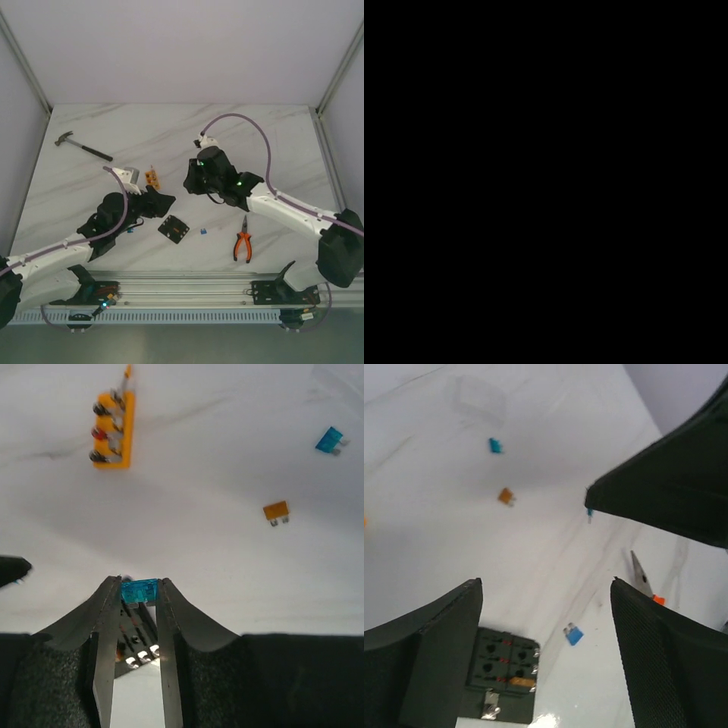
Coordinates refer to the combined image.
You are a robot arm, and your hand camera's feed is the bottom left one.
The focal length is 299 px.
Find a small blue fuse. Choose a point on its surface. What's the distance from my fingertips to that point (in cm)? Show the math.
Where the fingertips would meet: pixel (132, 583), depth: about 14.9 cm
Small blue fuse: pixel (139, 590), depth: about 13.7 cm
Forward = object depth - fingertip depth = 13.7 - 14.9 = -1.2 cm
Right of the fingertips: about 0.4 cm
Down from the fingertips: about 0.2 cm
Distance = sqrt(forward^2 + right^2 + down^2) = sqrt((-1.2)^2 + 0.4^2 + 0.2^2) = 1.3 cm
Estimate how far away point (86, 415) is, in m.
0.32
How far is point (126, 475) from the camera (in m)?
0.31
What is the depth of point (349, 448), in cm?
24.1
